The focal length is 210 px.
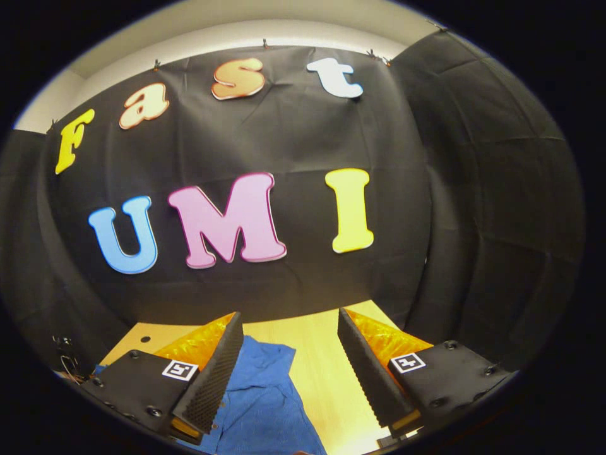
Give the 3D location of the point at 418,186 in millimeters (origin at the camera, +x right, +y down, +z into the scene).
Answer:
(489, -195, 732)

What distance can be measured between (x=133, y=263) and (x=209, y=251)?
1.117 ft

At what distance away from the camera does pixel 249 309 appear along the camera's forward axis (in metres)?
0.690

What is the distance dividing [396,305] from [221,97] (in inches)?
48.89

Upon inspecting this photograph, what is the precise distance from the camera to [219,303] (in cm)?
66.2

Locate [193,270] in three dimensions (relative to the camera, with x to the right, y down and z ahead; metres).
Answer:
(-0.380, 0.169, 0.612)

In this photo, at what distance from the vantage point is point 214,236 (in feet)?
1.956

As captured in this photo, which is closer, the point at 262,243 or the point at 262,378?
the point at 262,378

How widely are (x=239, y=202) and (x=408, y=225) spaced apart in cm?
65.5

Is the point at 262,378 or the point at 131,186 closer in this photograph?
the point at 262,378

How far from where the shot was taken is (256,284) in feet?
2.186

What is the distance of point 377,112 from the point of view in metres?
0.652

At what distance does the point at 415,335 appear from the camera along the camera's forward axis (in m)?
0.831

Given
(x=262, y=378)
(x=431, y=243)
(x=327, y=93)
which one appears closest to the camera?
(x=262, y=378)

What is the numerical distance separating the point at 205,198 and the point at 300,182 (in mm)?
304

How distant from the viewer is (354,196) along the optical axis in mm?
669

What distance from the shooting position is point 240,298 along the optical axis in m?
0.671

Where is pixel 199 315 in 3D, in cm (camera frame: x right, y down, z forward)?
(-41.2, 40.5, 65.9)

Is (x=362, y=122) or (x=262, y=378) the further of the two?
(x=362, y=122)

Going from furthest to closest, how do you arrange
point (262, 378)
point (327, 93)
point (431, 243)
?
1. point (431, 243)
2. point (327, 93)
3. point (262, 378)

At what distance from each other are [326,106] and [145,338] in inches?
50.61

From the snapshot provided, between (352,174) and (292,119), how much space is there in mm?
297

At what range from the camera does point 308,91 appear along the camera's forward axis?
0.588 metres
